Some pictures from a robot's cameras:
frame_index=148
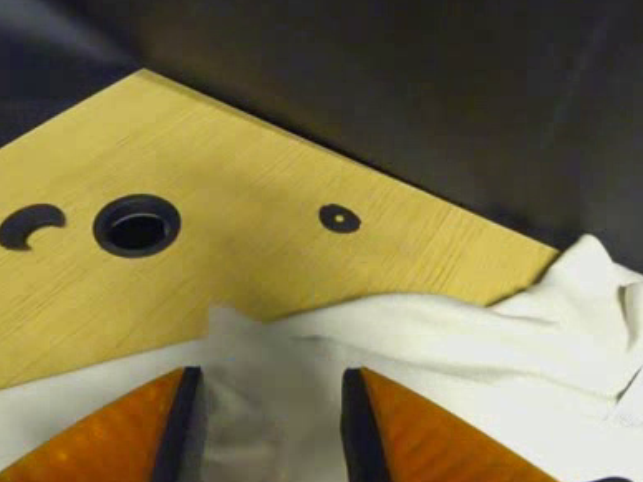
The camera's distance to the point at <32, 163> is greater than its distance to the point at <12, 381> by 10.5 centimetres.
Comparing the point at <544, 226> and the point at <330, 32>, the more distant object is the point at <544, 226>.
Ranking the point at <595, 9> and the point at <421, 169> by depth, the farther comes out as the point at <421, 169>.
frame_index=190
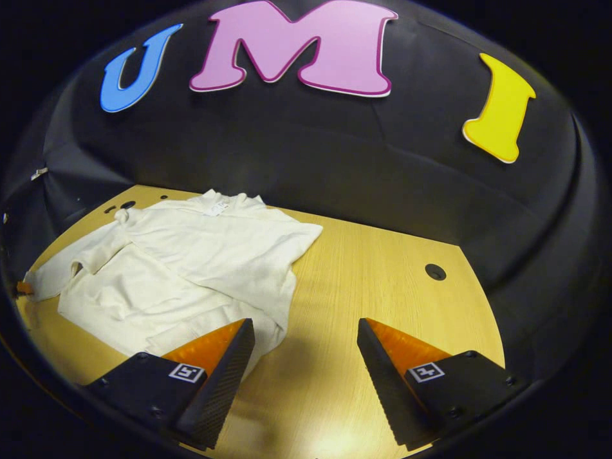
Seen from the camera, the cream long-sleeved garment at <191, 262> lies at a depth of 31.9 centimetres.
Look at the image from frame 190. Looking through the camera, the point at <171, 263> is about 31.0 centimetres away.
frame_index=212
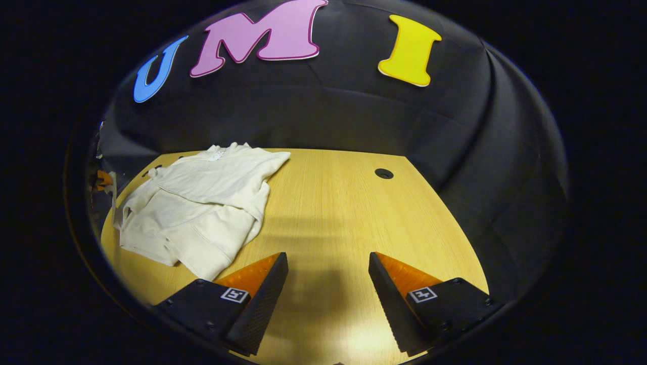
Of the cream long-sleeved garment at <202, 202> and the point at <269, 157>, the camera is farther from the point at <269, 157>.
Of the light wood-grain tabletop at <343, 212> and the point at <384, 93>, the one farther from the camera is the point at <384, 93>.
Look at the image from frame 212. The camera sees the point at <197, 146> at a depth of 49.2 centimetres.
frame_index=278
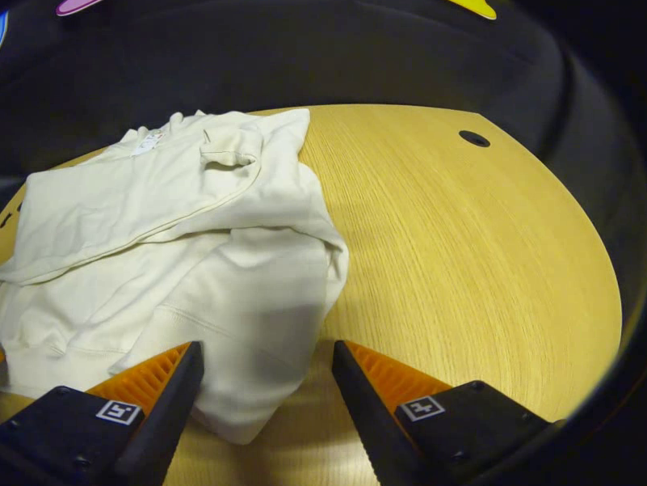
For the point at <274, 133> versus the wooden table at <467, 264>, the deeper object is the point at <274, 133>.
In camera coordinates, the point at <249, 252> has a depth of 17.9 centimetres.
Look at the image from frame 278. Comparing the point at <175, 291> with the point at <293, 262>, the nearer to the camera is the point at <175, 291>.
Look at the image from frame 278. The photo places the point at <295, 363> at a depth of 14.3 centimetres.
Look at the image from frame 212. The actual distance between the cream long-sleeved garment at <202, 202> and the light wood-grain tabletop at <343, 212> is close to 31.0 centimetres.
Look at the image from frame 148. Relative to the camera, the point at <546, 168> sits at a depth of 26.2 centimetres.
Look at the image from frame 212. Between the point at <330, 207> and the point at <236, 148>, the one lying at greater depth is the point at <236, 148>.
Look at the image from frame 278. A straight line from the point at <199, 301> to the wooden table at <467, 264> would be 22.0 centimetres long.
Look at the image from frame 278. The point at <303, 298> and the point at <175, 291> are 8.5 centimetres apart.
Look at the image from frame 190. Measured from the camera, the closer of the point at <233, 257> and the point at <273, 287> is the point at <273, 287>.
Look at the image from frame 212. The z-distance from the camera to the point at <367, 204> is 33.1 centimetres.
